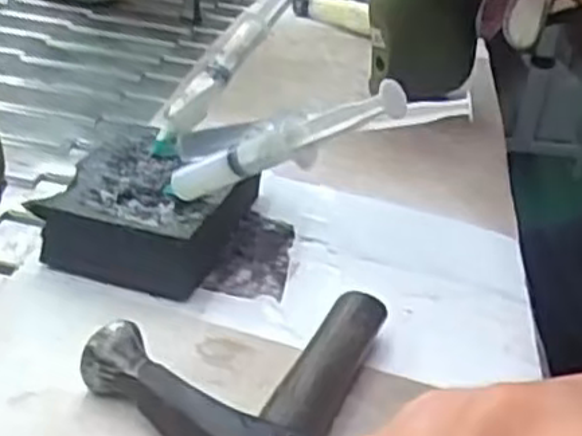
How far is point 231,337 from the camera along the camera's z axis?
402 mm

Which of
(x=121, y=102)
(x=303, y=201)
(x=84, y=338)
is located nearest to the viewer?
(x=84, y=338)

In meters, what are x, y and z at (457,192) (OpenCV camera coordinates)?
(0.109, -0.017, 0.604)

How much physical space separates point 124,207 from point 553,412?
1.049 ft

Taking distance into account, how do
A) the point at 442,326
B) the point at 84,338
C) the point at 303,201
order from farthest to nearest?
the point at 303,201 > the point at 442,326 > the point at 84,338

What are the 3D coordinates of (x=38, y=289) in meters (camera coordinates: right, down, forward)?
(-0.119, 0.034, 0.422)

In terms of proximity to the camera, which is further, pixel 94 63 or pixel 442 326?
pixel 94 63

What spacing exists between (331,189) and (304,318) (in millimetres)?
147

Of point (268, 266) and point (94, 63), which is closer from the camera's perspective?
point (268, 266)

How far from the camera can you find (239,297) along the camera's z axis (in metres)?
0.441

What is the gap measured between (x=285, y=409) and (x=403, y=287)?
0.490 ft

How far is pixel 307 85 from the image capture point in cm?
76.2

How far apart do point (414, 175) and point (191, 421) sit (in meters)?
0.323

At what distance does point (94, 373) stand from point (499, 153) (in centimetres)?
39.7

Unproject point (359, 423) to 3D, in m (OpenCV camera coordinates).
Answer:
(0.027, 0.082, 0.367)

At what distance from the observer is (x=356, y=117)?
0.368 metres

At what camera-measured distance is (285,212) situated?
1.701 feet

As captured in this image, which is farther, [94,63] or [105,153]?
[94,63]

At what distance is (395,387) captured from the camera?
389 mm

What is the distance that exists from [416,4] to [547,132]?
6.300 ft

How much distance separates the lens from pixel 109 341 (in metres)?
0.347

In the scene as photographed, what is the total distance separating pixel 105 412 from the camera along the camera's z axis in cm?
34.7

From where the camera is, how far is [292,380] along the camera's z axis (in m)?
0.357
